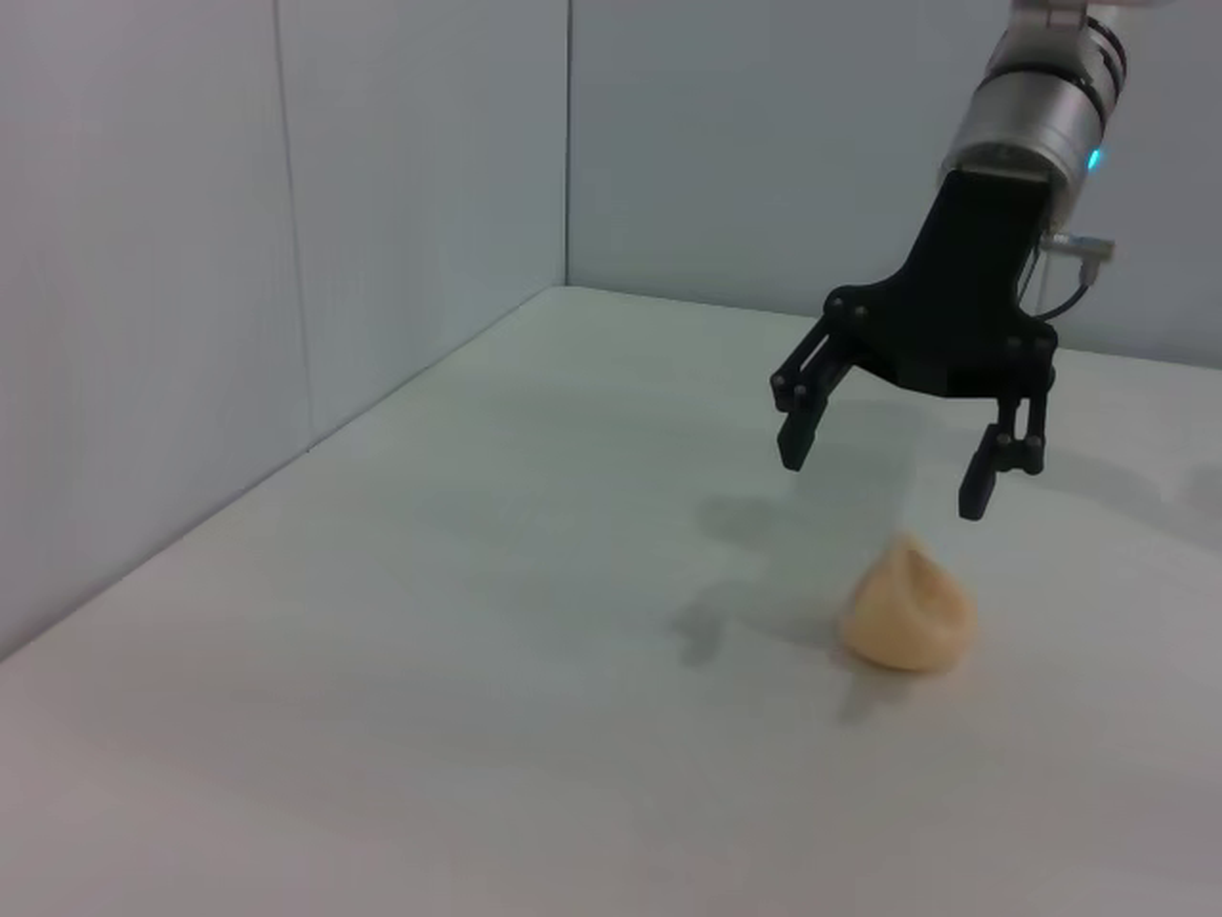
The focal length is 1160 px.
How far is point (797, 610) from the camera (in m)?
0.549
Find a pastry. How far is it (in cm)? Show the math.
Location: (907, 608)
Edges: (862, 579), (960, 659)
Span in the image = sqrt((960 - 862)^2 + (659 - 579)^2) = 127 px
Actual span: about 5.2 cm
Distance = focal length * actual span / span in the image = 1160 * 5.2 / 127 = 47.5 cm
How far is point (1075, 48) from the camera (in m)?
0.503
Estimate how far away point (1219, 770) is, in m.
0.461
